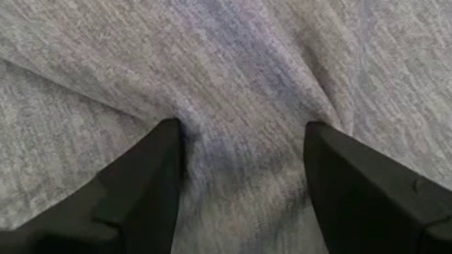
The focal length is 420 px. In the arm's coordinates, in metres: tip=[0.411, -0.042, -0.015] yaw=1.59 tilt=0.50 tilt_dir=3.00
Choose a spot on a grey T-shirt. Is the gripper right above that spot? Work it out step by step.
Grey T-shirt: at (244, 150)
Where the gripper would land: (241, 152)
Gap right in the image ~ -0.001 m
Gap up in the image ~ 0.000 m
Image right, in the arm's axes = (cos(yaw), sin(yaw)) = (cos(1.59), sin(1.59)) = (-0.019, 1.000)
Image up, in the arm's axes = (-sin(yaw), cos(yaw)) = (-1.000, -0.019)
Move = gap right * image right + gap up * image up = -0.001 * (-0.019, 1.000) + 0.000 * (-1.000, -0.019) = (0.000, -0.001) m
Goal = tip + move = (0.411, -0.042) + (0.000, -0.001) = (0.411, -0.043) m
Length of the move = sqrt(0.000**2 + (-0.001)**2) = 0.001 m
Lined up (within 0.02 m)? 0.001 < 0.02, so yes
